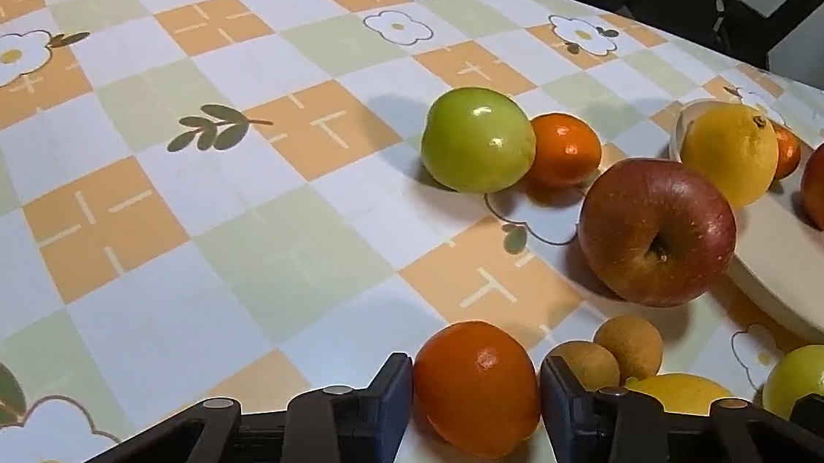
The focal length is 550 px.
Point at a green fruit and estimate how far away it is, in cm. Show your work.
Location: (478, 145)
Edge pixels: (425, 128), (534, 155)
Apparent span = √((534 - 425)² + (155 - 128)²) = 112 px
Real span ≈ 4.6 cm
Distance from the camera = focal length × real span / apparent span = 550 × 4.6 / 112 = 22.6 cm
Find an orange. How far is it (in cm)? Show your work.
Location: (474, 378)
Edge pixels: (443, 329), (515, 449)
Apparent span = √((515 - 443)² + (449 - 329)²) = 140 px
Real span ≈ 4.0 cm
Distance from the camera = focal length × real span / apparent span = 550 × 4.0 / 140 = 15.7 cm
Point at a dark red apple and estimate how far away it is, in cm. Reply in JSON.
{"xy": [656, 228], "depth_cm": 20.1}
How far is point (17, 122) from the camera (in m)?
0.183
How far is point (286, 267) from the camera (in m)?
0.190
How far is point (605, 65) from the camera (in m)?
0.375
